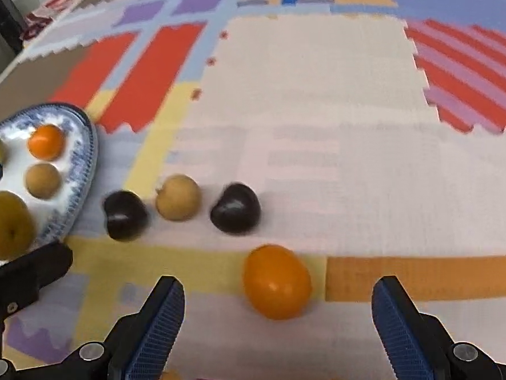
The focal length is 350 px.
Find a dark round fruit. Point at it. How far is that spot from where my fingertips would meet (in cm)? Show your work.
Where the fingertips would meet: at (281, 284), depth ≈ 12.9 cm
Dark round fruit: at (236, 212), depth ≈ 18.5 cm
Forward = object depth - fingertip depth = 18.5 - 12.9 = 5.6 cm
Right of the fingertips ≈ -2.3 cm
Down from the fingertips ≈ -2.3 cm
Straight-line distance = sqrt(forward^2 + right^2 + down^2) = sqrt(5.6^2 + (-2.3)^2 + (-2.3)^2) = 6.5 cm
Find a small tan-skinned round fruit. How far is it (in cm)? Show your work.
Position in the image: (179, 198)
Edge pixels: (178, 174), (178, 221)
Apparent size = 221 - 174 = 47 px
Real size ≈ 2.7 cm
Depth = focal length * real size / apparent size = 350 * 2.7 / 47 = 20.1 cm
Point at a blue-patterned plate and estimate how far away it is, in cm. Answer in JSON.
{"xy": [61, 214], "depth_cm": 20.6}
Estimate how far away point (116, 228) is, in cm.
18.9
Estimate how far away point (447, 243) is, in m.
0.181
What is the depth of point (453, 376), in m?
0.069
